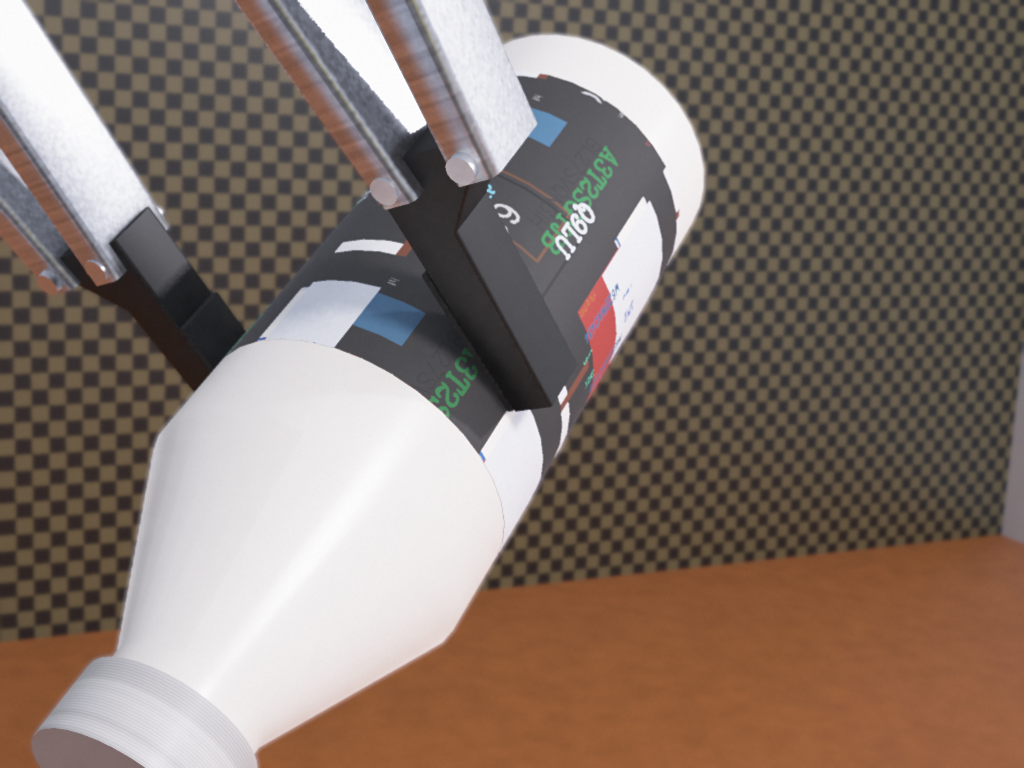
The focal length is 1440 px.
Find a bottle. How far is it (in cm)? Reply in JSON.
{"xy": [374, 442], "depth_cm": 22.0}
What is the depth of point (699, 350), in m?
3.49
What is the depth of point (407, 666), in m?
2.88
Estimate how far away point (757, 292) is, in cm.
352.7
